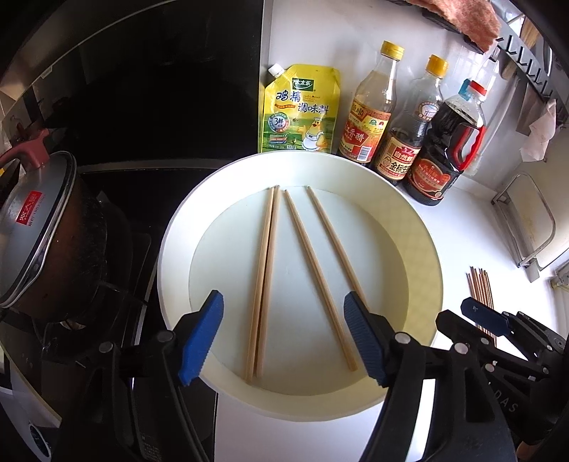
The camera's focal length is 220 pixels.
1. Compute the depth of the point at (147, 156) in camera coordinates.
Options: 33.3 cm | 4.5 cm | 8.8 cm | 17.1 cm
33.3 cm
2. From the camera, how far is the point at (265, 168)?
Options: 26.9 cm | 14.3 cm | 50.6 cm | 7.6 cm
26.9 cm
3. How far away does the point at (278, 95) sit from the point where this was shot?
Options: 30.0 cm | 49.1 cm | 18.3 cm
30.0 cm
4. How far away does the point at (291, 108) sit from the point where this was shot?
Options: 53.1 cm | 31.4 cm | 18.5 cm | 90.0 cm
31.4 cm
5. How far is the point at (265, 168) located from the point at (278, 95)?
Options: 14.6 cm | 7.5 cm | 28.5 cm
14.6 cm
